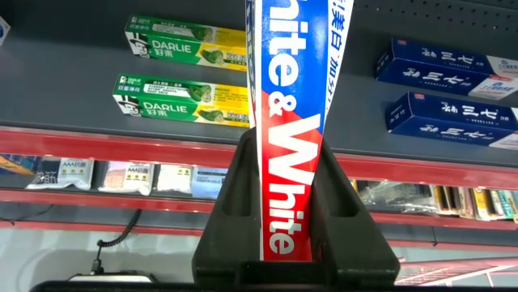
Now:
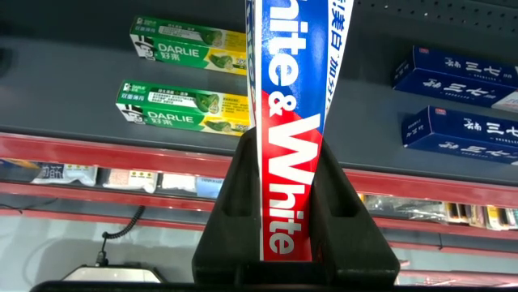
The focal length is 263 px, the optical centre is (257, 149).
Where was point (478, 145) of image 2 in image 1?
[456, 127]
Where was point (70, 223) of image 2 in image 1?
[64, 233]
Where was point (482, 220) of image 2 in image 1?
[472, 211]
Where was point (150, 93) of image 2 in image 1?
[146, 85]
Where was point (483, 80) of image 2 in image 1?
[458, 68]
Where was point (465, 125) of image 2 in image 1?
[443, 108]
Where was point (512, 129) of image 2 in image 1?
[486, 111]
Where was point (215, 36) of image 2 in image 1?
[206, 32]
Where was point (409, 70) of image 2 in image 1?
[389, 61]
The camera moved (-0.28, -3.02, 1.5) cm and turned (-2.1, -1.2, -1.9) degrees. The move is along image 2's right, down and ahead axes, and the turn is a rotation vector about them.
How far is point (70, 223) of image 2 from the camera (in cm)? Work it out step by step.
In image 1: (64, 233)
Lens distortion: small
Without the rotation = (64, 233) rotated by (2.1, 1.2, 1.9) degrees = (72, 215)
Shift in y = 215 − 223 = -8 px, too small to triangulate
Estimated depth ≈ 110.1 cm
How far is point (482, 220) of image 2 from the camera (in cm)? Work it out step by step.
In image 1: (472, 211)
Lens distortion: small
Without the rotation = (472, 211) rotated by (2.1, 1.2, 1.9) degrees = (477, 209)
Shift in y = 209 − 220 = -11 px
Pixels from centre = 209 − 149 = 60 px
Depth = (focal length × move down − pixels from centre × move ahead) ÷ shift = (263 × (-3.02) − 60 × 1.5) ÷ (-11) = (-794.26 − 90) ÷ (-11) = -884.26 ÷ (-11) = 80.4 cm
